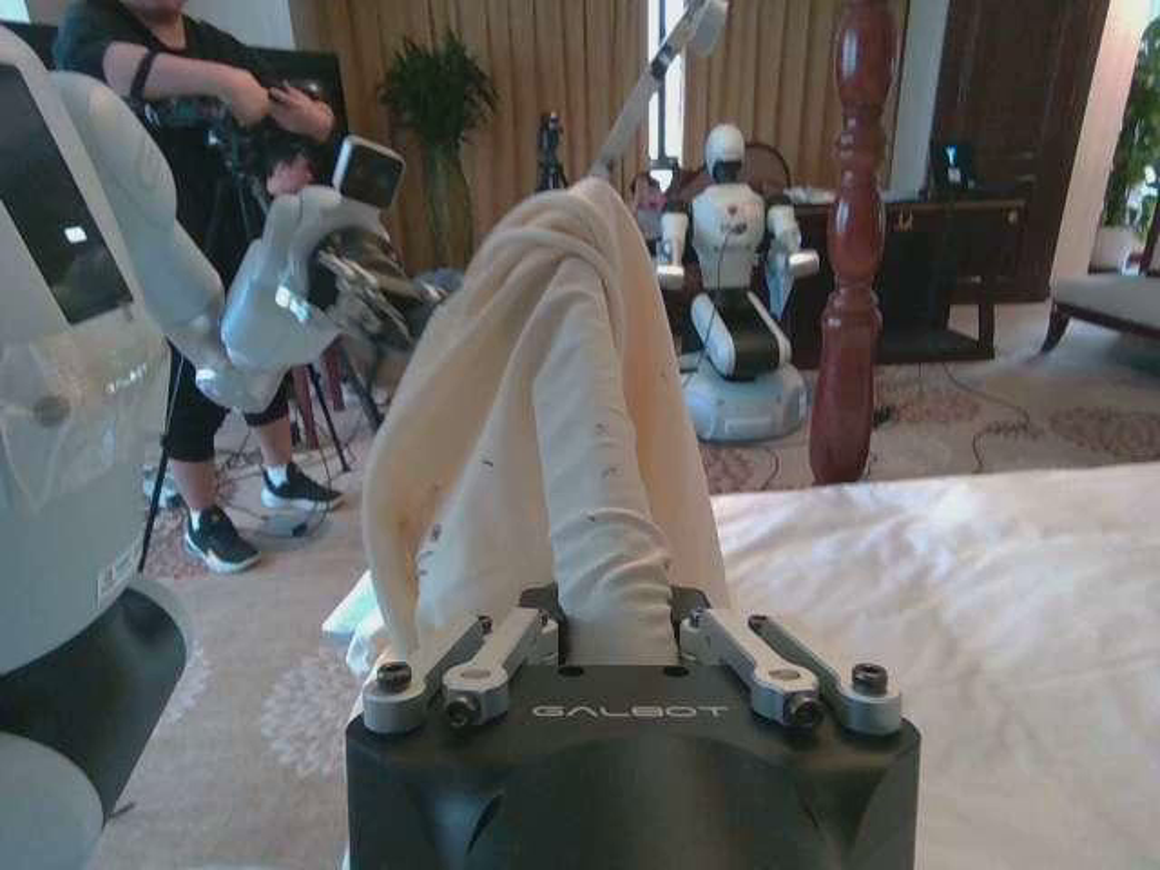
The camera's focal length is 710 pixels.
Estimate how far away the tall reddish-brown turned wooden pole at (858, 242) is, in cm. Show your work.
Actual span ≈ 7.9 cm
Opposite edges: (829, 240), (883, 244)
Span in the image = √((883 - 829)² + (244 - 240)²) = 54 px
Distance from the camera = focal length · actual span / span in the image = 710 · 7.9 / 54 = 103.9 cm
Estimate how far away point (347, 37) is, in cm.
445.0
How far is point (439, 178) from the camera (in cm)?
462.5
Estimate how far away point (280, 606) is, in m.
1.841
